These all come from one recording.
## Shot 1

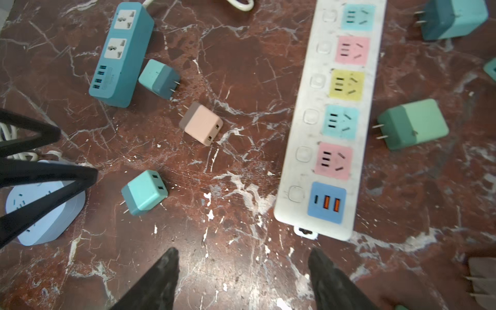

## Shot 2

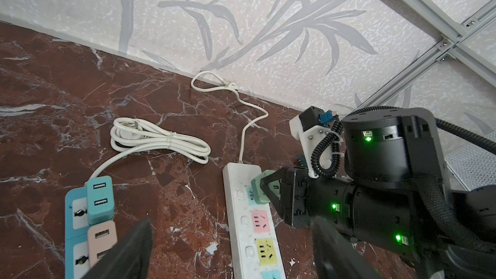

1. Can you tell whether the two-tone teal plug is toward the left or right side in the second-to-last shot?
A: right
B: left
A: right
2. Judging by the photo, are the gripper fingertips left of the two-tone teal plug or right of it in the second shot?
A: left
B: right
B: right
